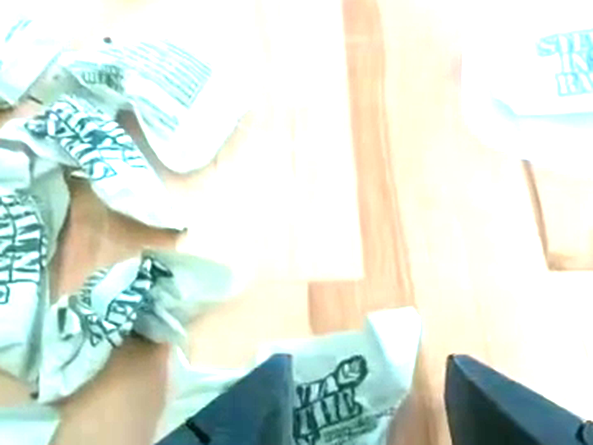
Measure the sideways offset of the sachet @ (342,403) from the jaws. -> left: 0.008 m
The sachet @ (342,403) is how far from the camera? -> roughly 0.106 m
